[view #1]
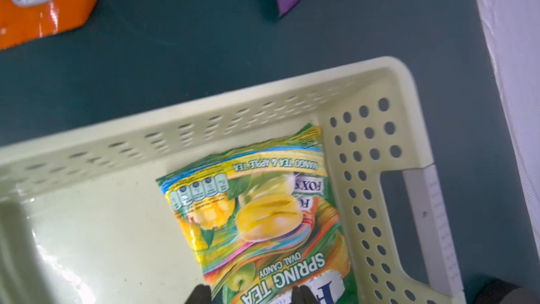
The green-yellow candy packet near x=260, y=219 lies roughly 74 millimeters from the fingertips.
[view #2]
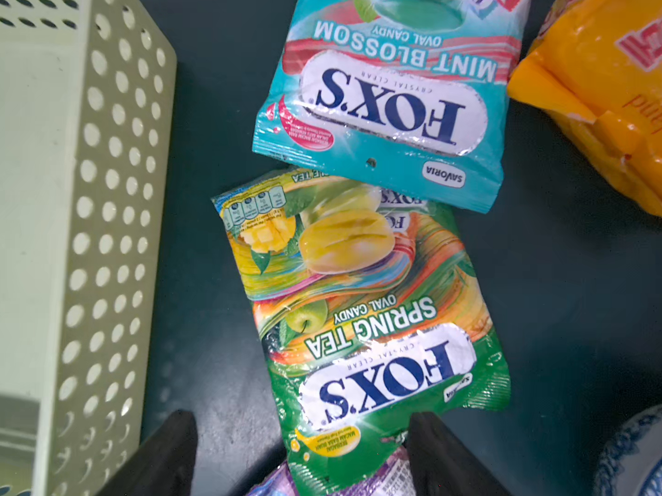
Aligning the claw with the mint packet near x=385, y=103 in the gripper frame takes 48 millimeters right and 79 millimeters up.
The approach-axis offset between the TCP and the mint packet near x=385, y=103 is 128 millimeters.
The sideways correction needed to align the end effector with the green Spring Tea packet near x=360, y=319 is 36 millimeters right.
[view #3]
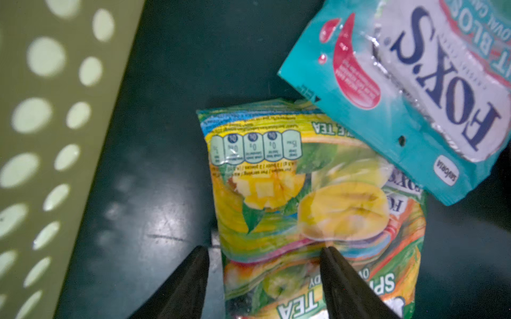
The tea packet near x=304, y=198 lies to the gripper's right.
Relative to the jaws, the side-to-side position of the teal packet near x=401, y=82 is 61 millimeters right.
